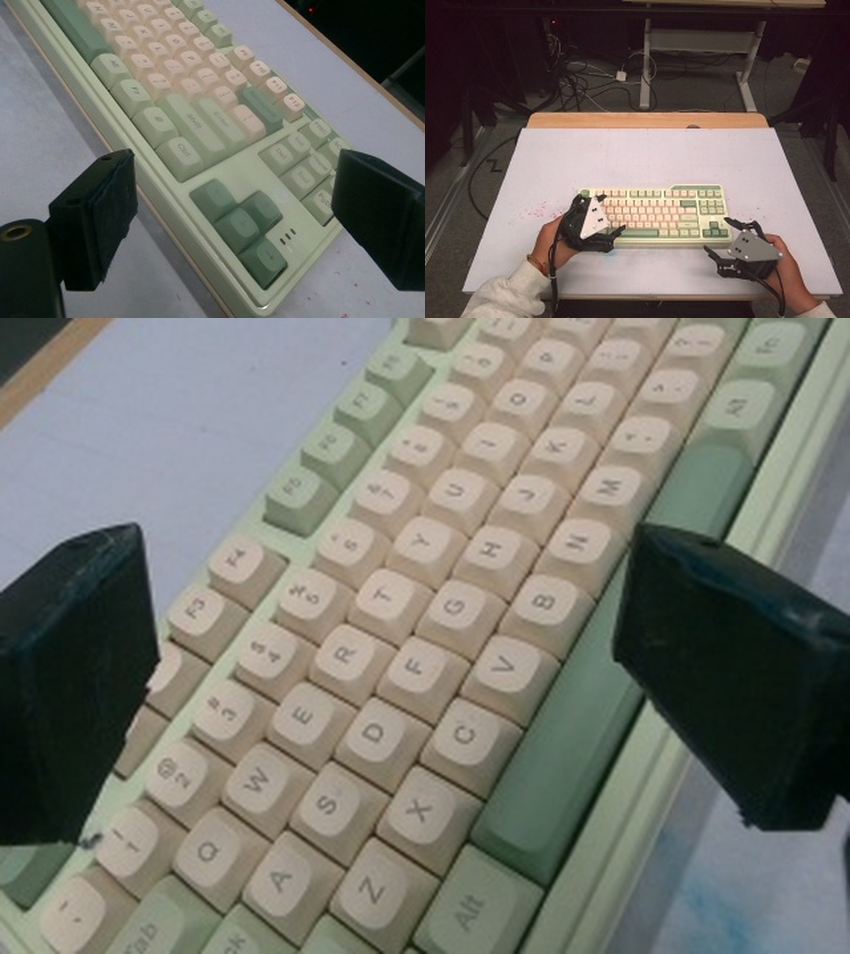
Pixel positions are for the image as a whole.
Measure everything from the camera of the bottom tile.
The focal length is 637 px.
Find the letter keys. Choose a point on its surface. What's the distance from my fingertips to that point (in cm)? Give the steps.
Where the fingertips would meet: pixel (382, 577), depth ≈ 10.8 cm
Letter keys: pixel (422, 649), depth ≈ 15.5 cm
Forward = object depth − fingertip depth = 15.5 − 10.8 = 4.7 cm
Right of the fingertips ≈ 1.2 cm
Down from the fingertips ≈ 1.5 cm
Total distance = √(forward² + right² + down²) = √(4.7² + 1.2² + 1.5²) = 5.1 cm
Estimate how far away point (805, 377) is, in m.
0.17
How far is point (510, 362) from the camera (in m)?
0.20
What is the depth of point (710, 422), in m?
0.16
